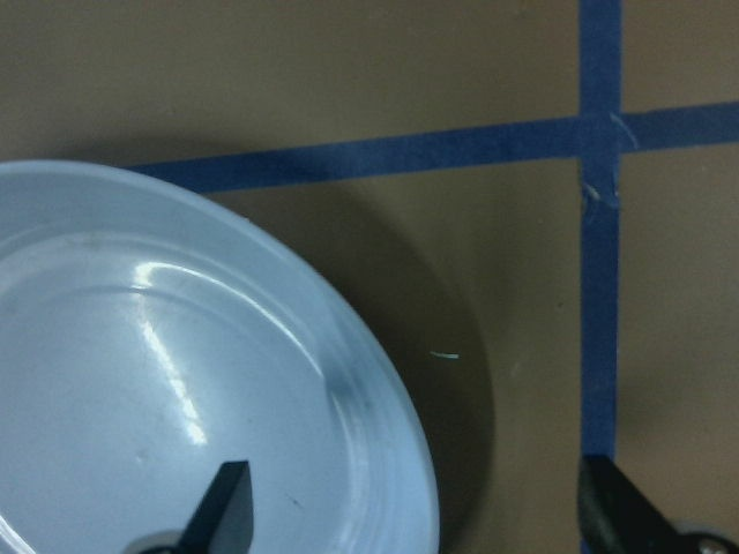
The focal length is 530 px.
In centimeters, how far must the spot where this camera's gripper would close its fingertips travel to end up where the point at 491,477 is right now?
2.6

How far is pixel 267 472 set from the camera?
0.173m

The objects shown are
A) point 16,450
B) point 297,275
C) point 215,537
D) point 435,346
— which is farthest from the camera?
point 16,450

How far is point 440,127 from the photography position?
5.57 inches

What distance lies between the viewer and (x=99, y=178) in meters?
0.133

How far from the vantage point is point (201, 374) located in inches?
6.53

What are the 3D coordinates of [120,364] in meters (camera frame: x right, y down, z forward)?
(-0.081, 0.029, 0.169)

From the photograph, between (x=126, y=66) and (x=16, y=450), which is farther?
(x=16, y=450)

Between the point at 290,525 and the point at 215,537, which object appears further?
the point at 290,525

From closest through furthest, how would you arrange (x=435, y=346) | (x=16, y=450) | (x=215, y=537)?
(x=215, y=537) → (x=435, y=346) → (x=16, y=450)

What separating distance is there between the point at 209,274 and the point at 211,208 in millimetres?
29

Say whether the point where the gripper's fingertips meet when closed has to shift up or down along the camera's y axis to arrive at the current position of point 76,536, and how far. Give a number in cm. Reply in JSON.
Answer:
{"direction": "down", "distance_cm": 3.5}

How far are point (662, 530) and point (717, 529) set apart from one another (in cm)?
7.2

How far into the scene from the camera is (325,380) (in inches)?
6.25

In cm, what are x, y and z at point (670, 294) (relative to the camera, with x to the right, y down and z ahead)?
(8.0, 0.6, 14.5)

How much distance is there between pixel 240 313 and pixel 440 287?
59 millimetres

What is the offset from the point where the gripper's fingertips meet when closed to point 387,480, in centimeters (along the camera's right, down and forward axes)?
(-0.8, 0.3, 0.2)

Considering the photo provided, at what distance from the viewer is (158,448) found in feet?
0.577

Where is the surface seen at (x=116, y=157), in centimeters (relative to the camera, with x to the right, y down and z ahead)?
(-7.6, -3.4, 15.6)

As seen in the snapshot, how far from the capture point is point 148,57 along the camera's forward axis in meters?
0.147

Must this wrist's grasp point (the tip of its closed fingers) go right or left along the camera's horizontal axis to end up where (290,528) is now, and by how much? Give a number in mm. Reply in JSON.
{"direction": "left", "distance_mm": 39}

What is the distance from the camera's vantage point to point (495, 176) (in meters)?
0.143

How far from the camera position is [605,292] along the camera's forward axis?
148 millimetres

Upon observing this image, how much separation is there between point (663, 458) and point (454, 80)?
0.126m

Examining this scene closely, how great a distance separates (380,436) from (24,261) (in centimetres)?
11.9

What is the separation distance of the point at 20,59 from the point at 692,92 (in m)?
0.182
